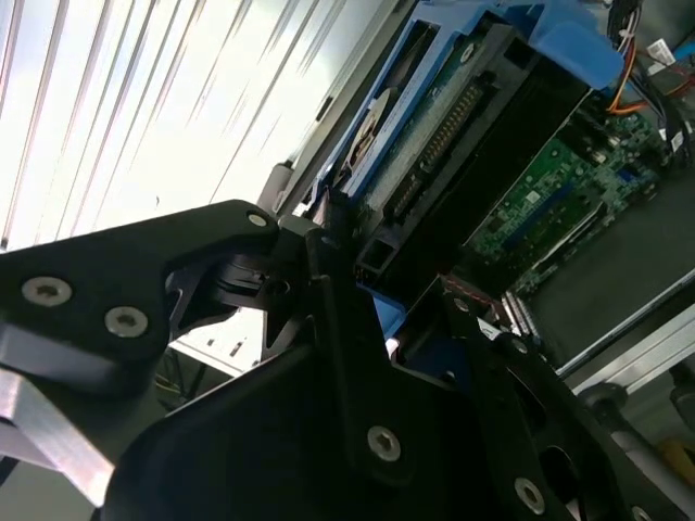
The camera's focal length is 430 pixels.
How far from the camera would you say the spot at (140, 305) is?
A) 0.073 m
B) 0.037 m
A) 0.073 m
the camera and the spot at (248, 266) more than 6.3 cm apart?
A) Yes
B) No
A) Yes
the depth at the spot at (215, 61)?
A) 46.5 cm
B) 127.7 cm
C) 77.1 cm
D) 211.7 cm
A) 46.5 cm
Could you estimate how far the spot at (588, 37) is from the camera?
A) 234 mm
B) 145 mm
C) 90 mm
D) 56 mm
C) 90 mm
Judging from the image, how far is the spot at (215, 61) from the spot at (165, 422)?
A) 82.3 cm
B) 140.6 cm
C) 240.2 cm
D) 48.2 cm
D) 48.2 cm
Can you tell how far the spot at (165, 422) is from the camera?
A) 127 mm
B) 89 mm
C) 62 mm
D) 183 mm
C) 62 mm
